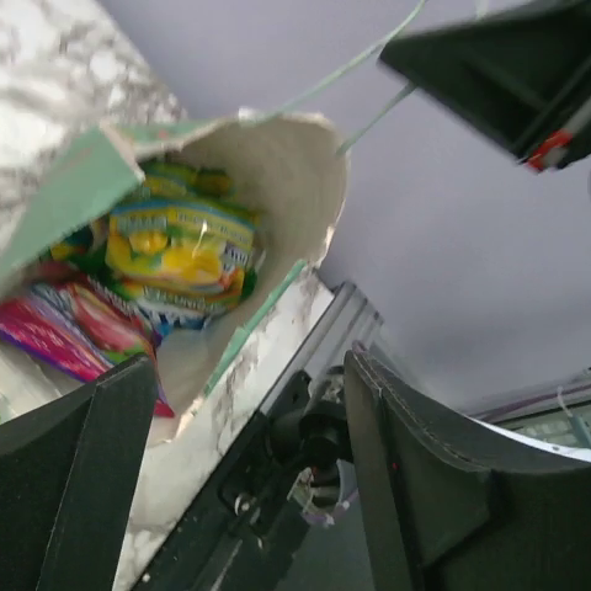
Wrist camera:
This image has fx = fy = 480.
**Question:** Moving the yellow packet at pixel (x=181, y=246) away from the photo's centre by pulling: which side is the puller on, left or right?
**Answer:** Left.

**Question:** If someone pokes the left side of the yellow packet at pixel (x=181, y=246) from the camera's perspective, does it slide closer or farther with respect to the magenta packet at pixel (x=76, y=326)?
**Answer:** Farther.

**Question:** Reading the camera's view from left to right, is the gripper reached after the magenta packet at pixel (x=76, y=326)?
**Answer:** Yes.

